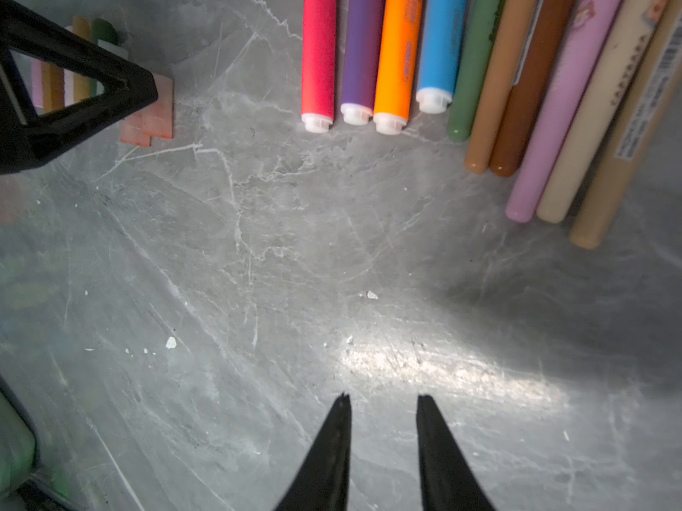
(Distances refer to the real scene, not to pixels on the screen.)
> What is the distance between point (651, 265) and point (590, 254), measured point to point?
about 0.019m
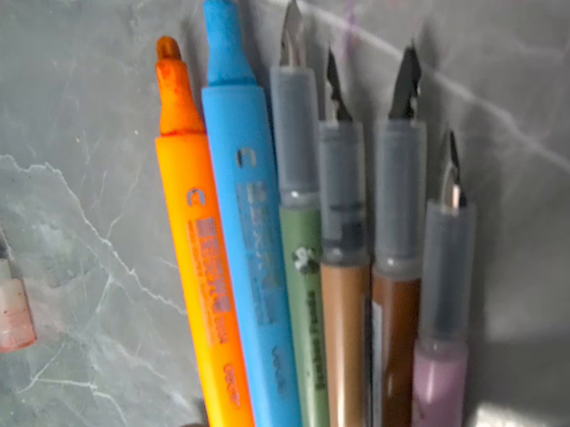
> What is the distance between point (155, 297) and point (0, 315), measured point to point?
about 0.147m
